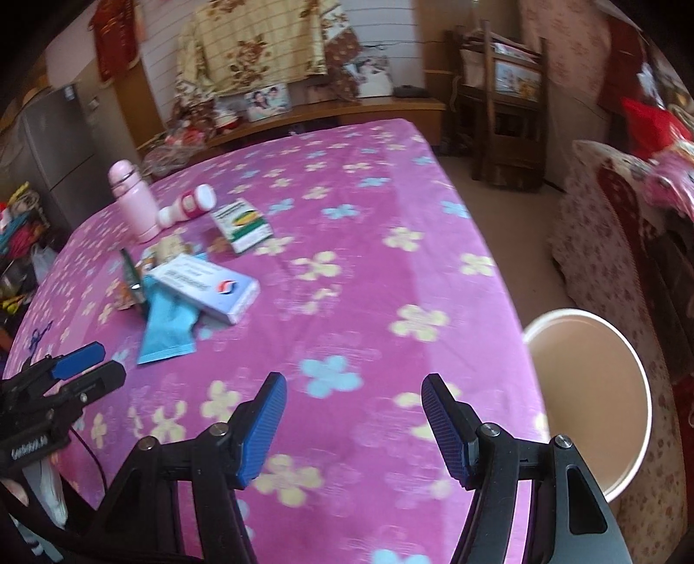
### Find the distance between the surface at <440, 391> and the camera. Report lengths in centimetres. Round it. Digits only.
10

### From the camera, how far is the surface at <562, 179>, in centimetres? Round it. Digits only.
102

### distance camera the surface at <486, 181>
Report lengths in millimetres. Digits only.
1147

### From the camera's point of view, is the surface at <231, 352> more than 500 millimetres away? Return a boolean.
false

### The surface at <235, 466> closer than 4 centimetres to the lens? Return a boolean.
false

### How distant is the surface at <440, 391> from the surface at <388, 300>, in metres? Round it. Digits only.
0.13

